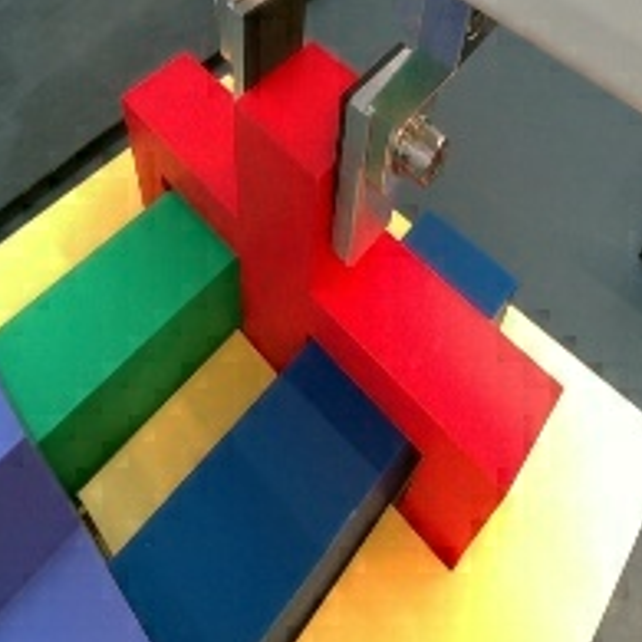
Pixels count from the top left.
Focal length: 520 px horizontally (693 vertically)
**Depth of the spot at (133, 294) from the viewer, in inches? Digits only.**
6.6

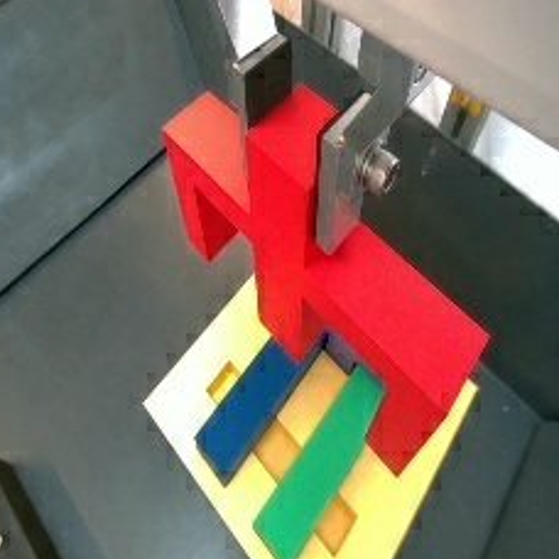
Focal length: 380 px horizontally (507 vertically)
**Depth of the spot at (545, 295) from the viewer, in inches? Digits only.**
14.0

